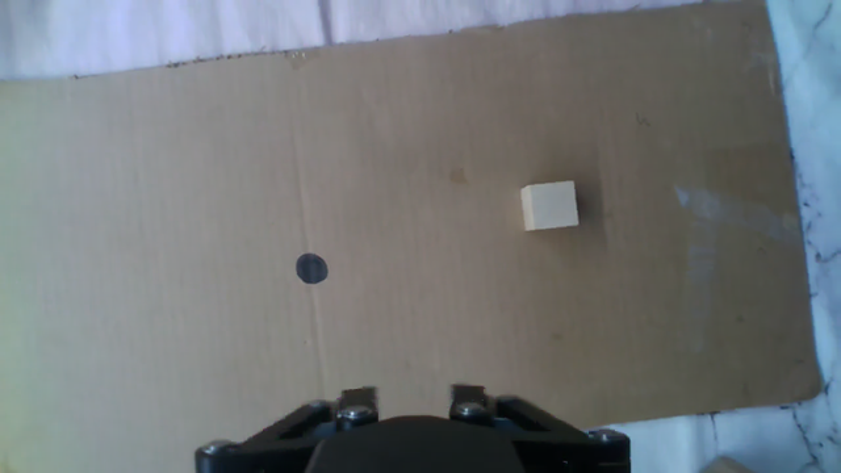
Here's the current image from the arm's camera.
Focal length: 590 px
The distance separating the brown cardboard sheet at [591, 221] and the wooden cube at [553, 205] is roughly 43 millimetres.
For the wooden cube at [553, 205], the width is 35 millimetres.
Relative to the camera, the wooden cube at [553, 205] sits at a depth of 398 millimetres.
